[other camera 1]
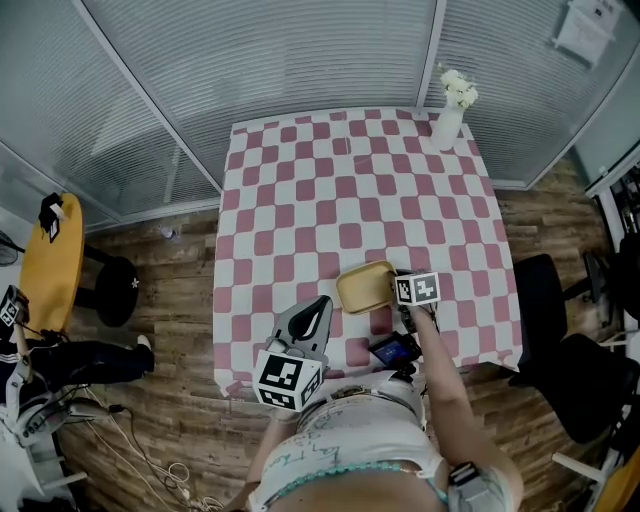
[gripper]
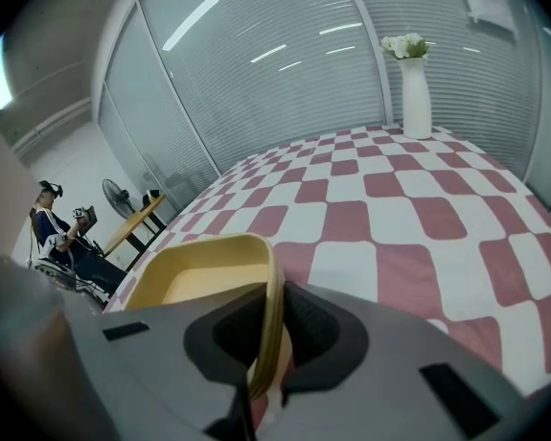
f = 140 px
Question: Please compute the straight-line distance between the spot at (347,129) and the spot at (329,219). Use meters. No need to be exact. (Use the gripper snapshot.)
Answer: Roughly 0.58 m.

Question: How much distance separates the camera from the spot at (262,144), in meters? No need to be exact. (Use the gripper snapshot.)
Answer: Roughly 0.76 m.

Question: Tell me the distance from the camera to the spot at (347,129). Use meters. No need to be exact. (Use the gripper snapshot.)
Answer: Roughly 0.55 m.

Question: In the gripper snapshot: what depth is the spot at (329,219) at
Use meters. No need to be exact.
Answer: Roughly 0.21 m.

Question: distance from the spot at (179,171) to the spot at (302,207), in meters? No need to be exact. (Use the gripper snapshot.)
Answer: Roughly 1.40 m.

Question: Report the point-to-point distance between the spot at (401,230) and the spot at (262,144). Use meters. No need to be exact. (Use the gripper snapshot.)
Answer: Roughly 0.80 m.

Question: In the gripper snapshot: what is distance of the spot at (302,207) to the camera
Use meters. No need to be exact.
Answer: Roughly 0.26 m.

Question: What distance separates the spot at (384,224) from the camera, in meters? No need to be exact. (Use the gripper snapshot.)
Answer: Roughly 0.16 m.

